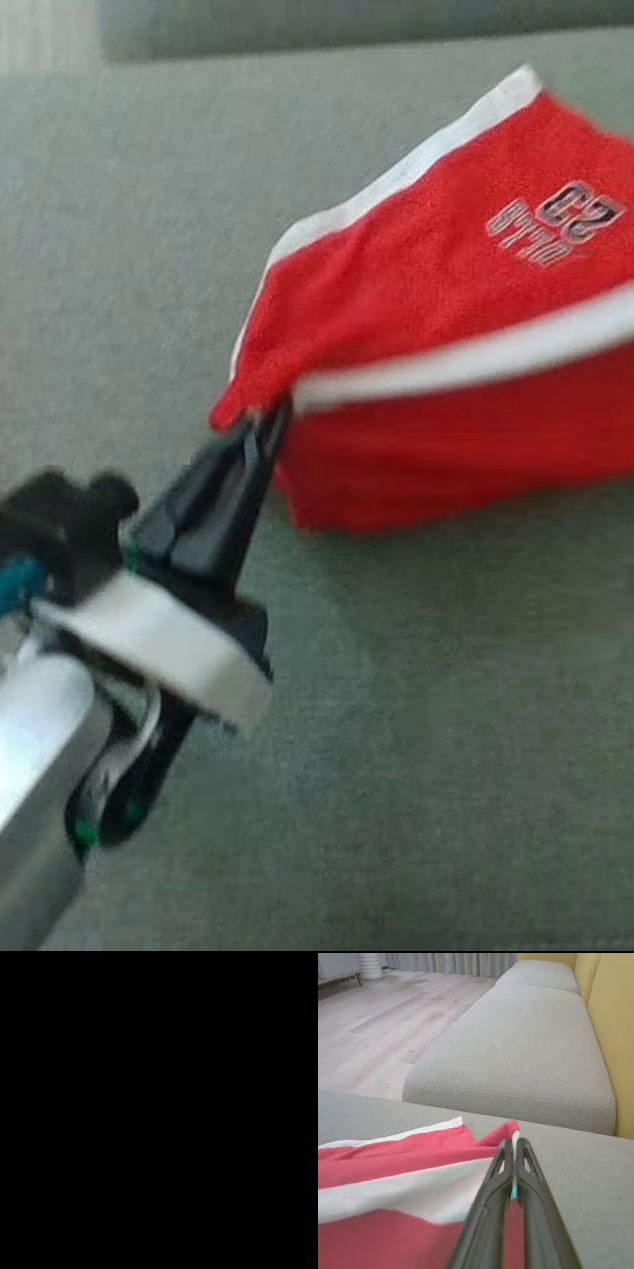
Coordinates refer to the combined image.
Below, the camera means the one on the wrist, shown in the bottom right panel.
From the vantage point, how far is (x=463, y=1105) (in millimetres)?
548

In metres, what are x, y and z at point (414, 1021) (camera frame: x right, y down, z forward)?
(-0.473, -0.697, 1.861)

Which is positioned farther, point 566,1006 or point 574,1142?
point 566,1006

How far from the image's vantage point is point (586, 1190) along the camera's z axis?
0.27m

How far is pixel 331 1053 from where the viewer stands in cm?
147.3

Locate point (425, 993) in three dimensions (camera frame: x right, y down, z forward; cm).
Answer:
(-53.0, -124.6, 251.9)

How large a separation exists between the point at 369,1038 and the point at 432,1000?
3.175ft

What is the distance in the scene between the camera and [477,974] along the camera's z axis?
3.27 m

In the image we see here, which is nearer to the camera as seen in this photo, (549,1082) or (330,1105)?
(330,1105)

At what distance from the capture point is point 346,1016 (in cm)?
197.4

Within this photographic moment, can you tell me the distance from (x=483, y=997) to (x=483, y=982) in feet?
6.98

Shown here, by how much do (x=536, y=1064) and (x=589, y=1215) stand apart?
416mm

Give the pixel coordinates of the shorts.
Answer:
[340, 1164]

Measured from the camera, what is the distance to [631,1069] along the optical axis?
483 millimetres

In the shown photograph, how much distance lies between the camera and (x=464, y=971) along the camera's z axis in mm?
3291

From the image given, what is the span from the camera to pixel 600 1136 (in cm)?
36.6

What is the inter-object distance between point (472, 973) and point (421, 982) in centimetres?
83.1

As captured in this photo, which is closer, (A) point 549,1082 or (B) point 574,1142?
(B) point 574,1142

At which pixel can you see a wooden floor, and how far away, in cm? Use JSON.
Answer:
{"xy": [318, 1032], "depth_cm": 173.4}
